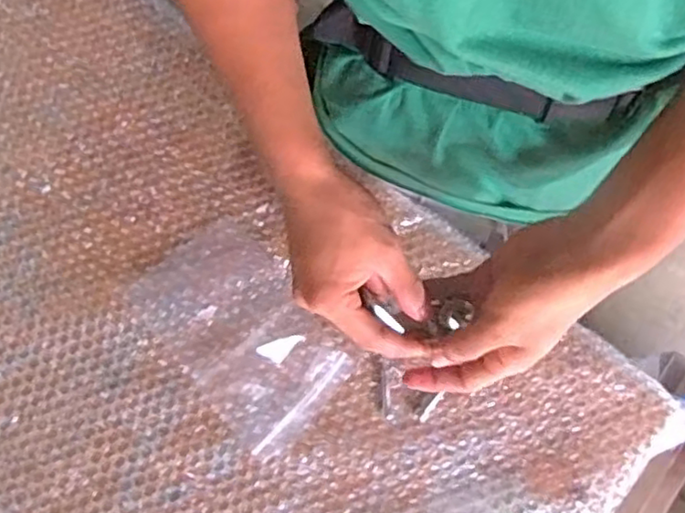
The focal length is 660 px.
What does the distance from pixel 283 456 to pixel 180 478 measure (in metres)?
0.084

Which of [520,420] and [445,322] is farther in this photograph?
[520,420]

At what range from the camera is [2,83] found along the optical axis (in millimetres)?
600

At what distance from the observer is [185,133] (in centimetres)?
59.0

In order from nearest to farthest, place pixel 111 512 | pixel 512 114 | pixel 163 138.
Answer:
pixel 512 114 → pixel 111 512 → pixel 163 138

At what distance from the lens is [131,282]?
0.556 m

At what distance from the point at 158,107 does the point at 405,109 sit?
0.865 feet

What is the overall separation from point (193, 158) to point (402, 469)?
1.053 ft

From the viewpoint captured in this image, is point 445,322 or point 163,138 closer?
point 445,322

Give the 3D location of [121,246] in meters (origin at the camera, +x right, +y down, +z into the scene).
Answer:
(-0.191, -0.009, 0.568)

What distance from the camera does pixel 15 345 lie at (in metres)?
0.550

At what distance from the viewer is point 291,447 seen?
530 millimetres

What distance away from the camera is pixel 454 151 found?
1.469 ft

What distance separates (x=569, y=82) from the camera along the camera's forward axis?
0.354 metres

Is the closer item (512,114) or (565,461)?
(512,114)

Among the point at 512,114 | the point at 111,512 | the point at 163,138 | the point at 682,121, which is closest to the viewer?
the point at 682,121

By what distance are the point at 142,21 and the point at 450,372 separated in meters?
0.432

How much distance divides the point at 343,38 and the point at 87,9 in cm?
31.4

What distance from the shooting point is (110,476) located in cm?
52.8

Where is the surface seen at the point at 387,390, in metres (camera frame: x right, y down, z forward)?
(0.037, 0.110, 0.541)

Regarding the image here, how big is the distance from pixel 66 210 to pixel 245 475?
27.5cm

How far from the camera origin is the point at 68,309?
0.551 meters

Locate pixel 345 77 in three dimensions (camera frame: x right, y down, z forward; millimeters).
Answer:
(2, -125, 459)
